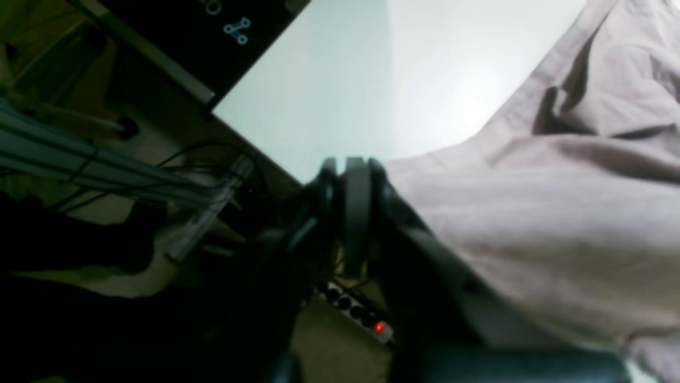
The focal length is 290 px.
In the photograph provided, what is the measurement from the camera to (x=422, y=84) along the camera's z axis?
0.23 metres

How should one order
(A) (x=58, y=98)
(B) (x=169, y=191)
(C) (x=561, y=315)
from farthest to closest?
(A) (x=58, y=98) > (B) (x=169, y=191) > (C) (x=561, y=315)

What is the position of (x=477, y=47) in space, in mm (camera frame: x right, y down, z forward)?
(107, -119, 233)

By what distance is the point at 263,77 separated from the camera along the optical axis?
8.88 inches

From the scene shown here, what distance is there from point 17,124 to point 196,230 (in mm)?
625

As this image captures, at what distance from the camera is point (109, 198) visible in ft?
3.17

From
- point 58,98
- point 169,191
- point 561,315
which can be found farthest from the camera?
point 58,98

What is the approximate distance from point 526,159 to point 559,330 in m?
0.13

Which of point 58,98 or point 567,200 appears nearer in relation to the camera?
point 567,200

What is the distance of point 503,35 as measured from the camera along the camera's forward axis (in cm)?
23.5

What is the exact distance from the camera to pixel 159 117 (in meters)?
1.00

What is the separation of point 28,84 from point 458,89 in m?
1.33

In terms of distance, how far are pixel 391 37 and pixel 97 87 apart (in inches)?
48.74

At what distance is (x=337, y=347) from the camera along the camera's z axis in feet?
2.92

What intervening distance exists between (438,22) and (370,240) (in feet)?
0.72

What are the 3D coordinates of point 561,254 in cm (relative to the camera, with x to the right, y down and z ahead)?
(15.6, 4.3, 20.7)

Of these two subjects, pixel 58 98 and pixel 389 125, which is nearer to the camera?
pixel 389 125

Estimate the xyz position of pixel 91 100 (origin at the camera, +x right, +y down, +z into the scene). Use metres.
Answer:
(-0.902, -0.334, 1.008)

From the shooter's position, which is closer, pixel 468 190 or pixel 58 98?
pixel 468 190

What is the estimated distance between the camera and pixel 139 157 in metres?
0.98

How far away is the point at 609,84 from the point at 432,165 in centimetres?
16.2

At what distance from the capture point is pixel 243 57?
689 millimetres

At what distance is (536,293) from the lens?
0.682 ft
